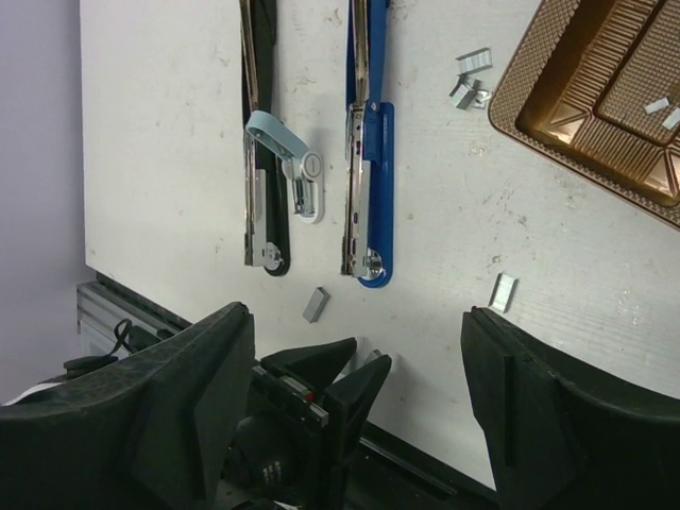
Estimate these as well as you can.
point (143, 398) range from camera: 7.8 cm
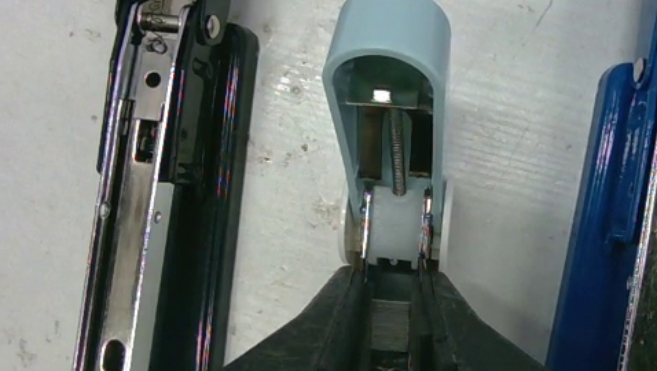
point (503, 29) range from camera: 16.4 cm
